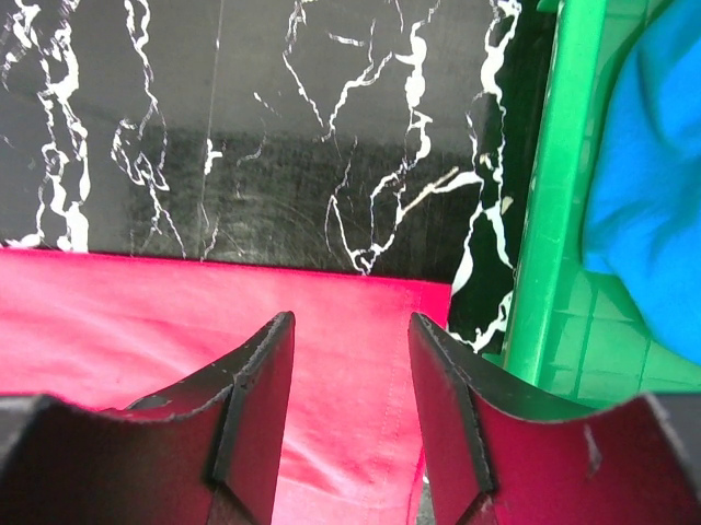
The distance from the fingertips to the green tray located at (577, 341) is 11.5 cm.
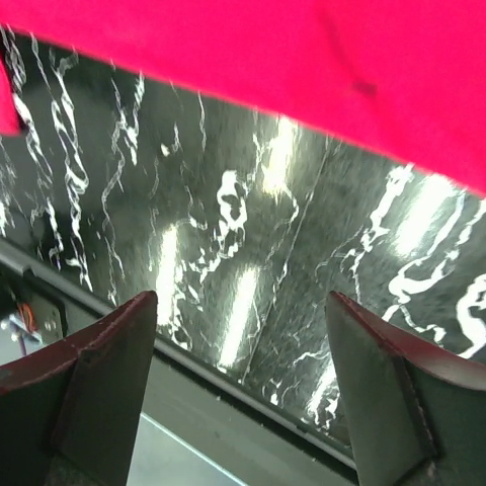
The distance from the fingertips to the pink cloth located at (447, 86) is 14.0 cm.
